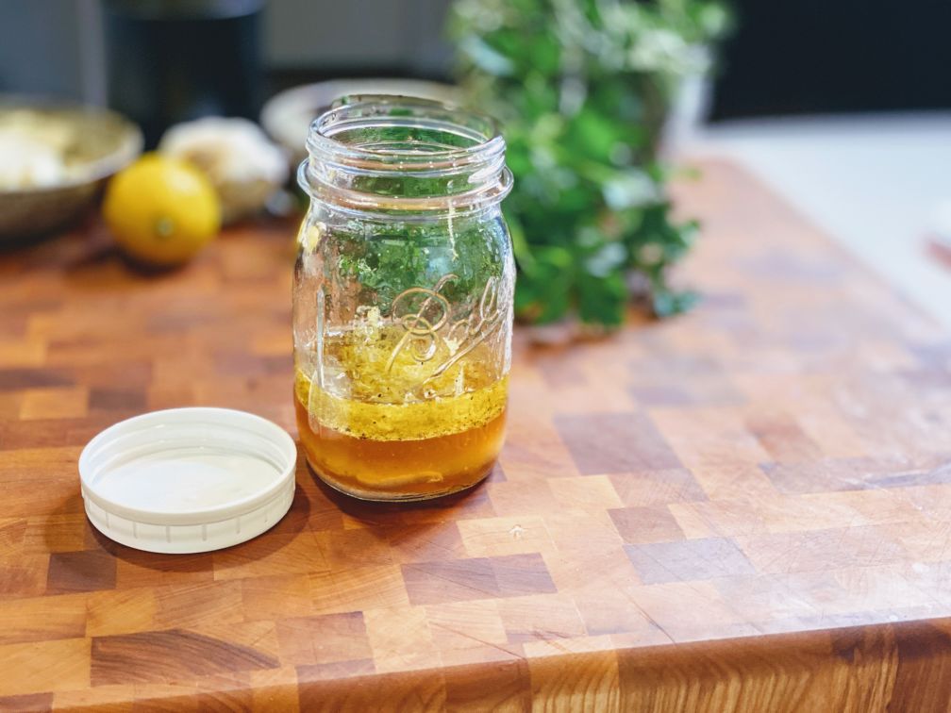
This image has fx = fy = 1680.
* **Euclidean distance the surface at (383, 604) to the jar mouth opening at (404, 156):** 0.153 m
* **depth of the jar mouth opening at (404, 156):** 0.577 m
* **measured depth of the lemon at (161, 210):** 0.788 m
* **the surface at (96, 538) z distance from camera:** 0.590 m
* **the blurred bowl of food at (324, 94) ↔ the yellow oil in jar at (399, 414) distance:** 0.380 m
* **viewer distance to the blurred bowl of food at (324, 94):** 0.930 m
